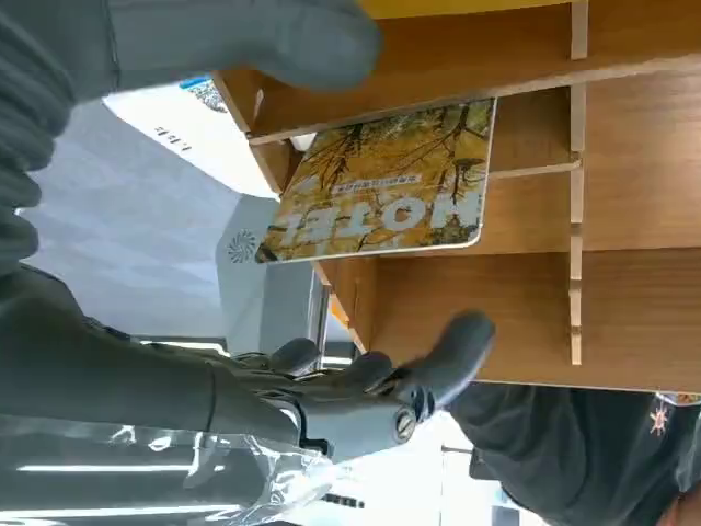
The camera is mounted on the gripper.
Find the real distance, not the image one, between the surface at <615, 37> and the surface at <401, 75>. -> It comes to 2.0 in.
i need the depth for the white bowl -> I can't spot any white bowl.
